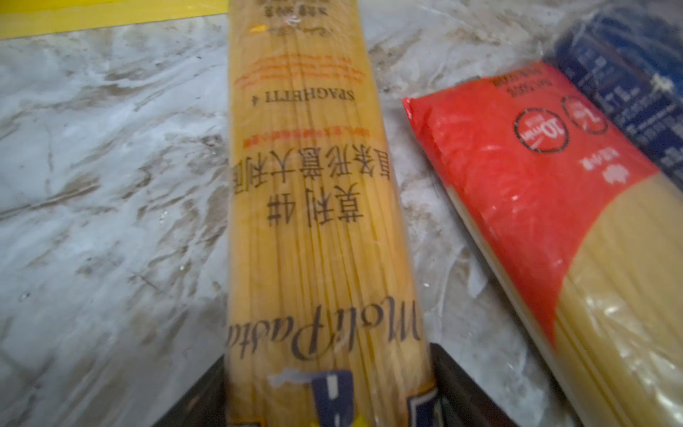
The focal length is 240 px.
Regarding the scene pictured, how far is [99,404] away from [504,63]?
0.27 metres

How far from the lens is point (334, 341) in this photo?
6.3 cm

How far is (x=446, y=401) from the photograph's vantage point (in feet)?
0.21

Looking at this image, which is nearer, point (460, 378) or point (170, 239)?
point (460, 378)

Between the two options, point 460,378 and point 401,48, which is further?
point 401,48

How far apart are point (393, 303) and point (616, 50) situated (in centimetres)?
15.8

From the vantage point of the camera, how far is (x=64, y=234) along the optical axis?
0.12 metres

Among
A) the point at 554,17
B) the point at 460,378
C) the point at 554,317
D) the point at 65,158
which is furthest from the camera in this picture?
the point at 554,17

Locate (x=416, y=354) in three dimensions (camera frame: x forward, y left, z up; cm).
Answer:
(6.7, -2.2, -3.4)

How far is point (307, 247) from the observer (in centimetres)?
7.1

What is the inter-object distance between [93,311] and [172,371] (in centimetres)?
4.5

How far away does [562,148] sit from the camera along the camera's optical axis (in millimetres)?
93

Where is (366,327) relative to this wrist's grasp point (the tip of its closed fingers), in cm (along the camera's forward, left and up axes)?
(-2.9, -0.9, 2.5)

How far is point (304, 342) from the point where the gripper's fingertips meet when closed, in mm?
39

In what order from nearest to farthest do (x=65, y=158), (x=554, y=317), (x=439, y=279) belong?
1. (x=554, y=317)
2. (x=439, y=279)
3. (x=65, y=158)

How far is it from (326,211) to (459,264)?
73mm

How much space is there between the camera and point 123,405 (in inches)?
3.70

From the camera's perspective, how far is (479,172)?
9.8 cm

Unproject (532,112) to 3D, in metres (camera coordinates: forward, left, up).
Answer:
(0.100, -0.081, 0.044)

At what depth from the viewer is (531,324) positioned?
0.09 m

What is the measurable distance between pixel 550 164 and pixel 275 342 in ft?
0.38

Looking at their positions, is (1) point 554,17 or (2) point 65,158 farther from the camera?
(1) point 554,17

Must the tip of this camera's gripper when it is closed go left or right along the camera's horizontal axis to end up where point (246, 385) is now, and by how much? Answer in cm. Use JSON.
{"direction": "left", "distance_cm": 2.3}

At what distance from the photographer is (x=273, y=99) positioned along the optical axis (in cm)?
9.2

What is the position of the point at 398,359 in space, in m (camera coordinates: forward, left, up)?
(0.064, -0.017, -0.034)

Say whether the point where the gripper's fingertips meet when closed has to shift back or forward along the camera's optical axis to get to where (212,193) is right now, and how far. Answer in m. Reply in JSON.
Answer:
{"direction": "forward", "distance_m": 0.029}

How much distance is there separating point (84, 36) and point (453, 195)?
0.818ft
